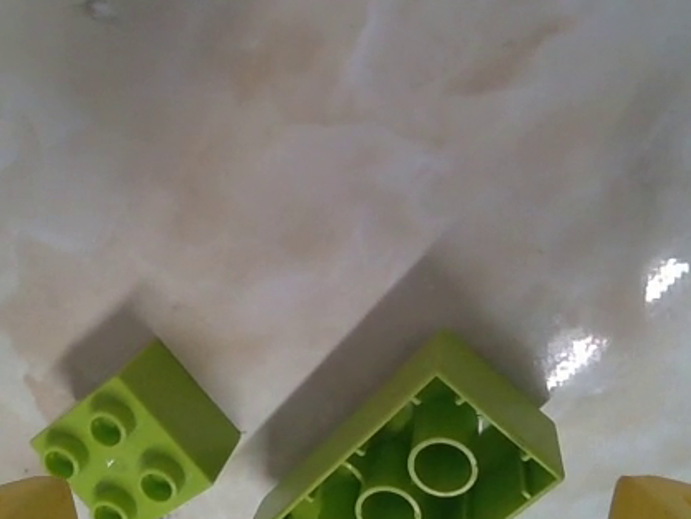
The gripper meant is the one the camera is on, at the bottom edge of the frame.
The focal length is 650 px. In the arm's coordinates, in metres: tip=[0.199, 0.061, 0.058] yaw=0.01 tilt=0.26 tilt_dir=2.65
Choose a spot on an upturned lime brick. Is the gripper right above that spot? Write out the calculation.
Upturned lime brick: at (401, 508)
Where the gripper would land: (385, 376)
Offset right in the image ≈ 0.005 m
Offset up in the image ≈ -0.028 m
Image right, in the arm's axes = (cos(yaw), sin(yaw)) = (cos(0.01), sin(0.01)) = (1.000, 0.010)
Image up, in the arm's axes = (-sin(yaw), cos(yaw)) = (-0.010, 1.000)
Move = offset right × image right + offset up × image up = 0.005 × (1.000, 0.010) + (-0.028) × (-0.010, 1.000) = (0.005, -0.028) m
New position = tip + move = (0.199, 0.061) + (0.005, -0.028) = (0.204, 0.033) m
Distance to move = √(0.005² + (-0.028)²) = 0.028 m
Lined up (within 0.02 m)? 0.028 ≥ 0.02, so no
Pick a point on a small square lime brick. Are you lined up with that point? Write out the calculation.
Small square lime brick: at (135, 458)
Where the gripper would land: (385, 376)
Offset right in the image ≈ -0.052 m
Offset up in the image ≈ -0.020 m
Image right, in the arm's axes = (cos(yaw), sin(yaw)) = (cos(0.01), sin(0.01)) = (1.000, 0.010)
Image up, in the arm's axes = (-sin(yaw), cos(yaw)) = (-0.010, 1.000)
Move = offset right × image right + offset up × image up = -0.052 × (1.000, 0.010) + (-0.020) × (-0.010, 1.000) = (-0.052, -0.021) m
New position = tip + move = (0.199, 0.061) + (-0.052, -0.021) = (0.147, 0.040) m
Distance to move = √((-0.052)² + (-0.021)²) = 0.056 m
Lined up (within 0.02 m)? 0.056 ≥ 0.02, so no
